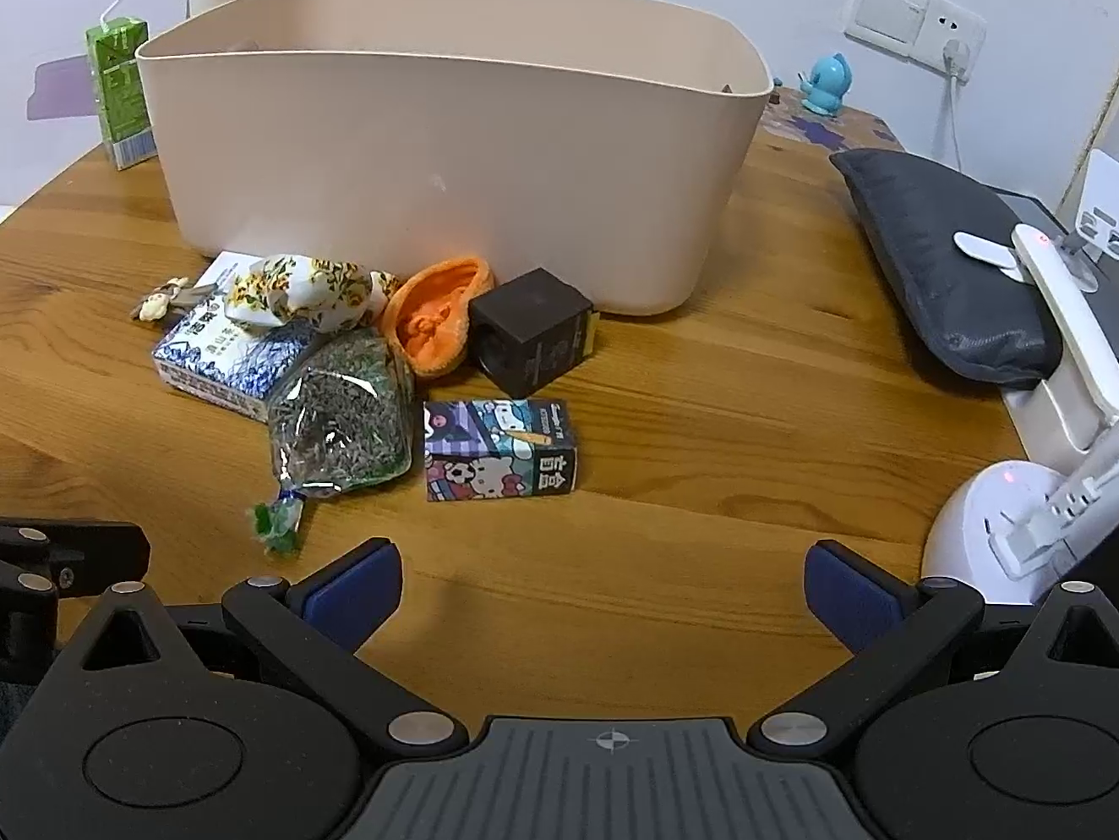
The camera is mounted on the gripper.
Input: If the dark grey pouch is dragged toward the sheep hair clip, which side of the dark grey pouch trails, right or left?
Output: Right.
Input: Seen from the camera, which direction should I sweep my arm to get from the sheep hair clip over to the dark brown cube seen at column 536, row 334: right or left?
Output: Right.
